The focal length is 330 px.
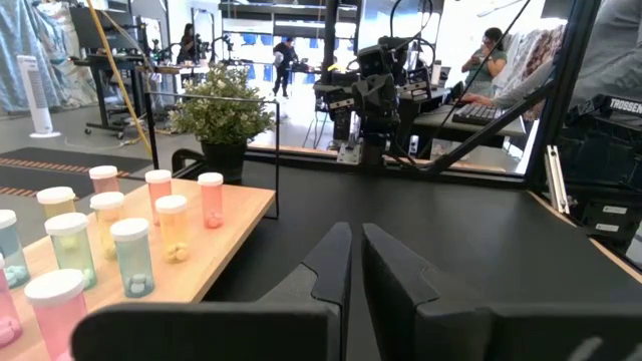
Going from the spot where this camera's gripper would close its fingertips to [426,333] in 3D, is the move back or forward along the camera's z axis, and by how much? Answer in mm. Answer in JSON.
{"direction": "back", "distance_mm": 57}

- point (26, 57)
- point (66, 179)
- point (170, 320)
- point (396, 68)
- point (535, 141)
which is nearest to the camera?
point (170, 320)

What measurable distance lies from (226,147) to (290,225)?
224mm

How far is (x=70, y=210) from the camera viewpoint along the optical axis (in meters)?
0.31

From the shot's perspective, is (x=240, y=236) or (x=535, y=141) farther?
(x=535, y=141)

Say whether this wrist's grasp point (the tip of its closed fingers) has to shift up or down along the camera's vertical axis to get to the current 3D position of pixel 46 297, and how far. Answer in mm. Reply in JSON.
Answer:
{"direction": "down", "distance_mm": 48}

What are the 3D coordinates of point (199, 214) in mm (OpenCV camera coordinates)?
(-156, 38, 407)

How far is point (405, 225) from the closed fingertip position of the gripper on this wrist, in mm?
421

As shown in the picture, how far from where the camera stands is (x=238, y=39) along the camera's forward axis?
3675mm

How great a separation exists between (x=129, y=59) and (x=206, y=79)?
144.16 inches

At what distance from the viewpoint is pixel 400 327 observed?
2.60 inches

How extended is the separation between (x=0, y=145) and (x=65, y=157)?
0.81 m

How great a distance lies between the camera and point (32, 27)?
12.076 ft

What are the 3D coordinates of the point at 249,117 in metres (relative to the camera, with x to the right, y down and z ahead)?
(-0.134, -0.119, 0.588)

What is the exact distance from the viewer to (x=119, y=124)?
144.85 inches

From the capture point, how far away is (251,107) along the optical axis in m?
0.58

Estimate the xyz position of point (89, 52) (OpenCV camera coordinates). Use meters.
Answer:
(-2.600, -1.458, 3.572)

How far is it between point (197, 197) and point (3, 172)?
10.315 ft

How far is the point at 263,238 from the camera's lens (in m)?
0.44

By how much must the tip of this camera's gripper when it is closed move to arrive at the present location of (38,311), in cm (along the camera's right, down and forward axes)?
(-18.1, 5.8, 8.4)

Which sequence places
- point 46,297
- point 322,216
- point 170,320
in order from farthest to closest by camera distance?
point 322,216 → point 46,297 → point 170,320

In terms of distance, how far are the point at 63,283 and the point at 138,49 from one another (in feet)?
13.29

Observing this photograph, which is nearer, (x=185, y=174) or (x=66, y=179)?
(x=185, y=174)

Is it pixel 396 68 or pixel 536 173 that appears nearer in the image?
pixel 396 68

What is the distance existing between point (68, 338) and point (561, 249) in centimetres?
57.6

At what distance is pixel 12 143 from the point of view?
3.21m

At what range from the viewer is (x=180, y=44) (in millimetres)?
3636
